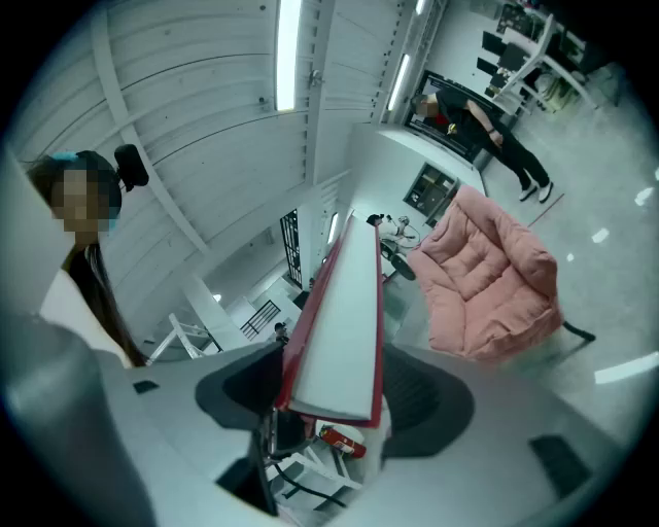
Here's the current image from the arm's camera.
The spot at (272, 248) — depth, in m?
5.825
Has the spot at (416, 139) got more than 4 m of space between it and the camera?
No.
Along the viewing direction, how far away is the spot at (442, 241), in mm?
782
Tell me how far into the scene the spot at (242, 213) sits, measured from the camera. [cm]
187.0
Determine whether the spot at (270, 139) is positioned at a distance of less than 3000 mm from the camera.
Yes.
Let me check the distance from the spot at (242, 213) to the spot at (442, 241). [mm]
2209
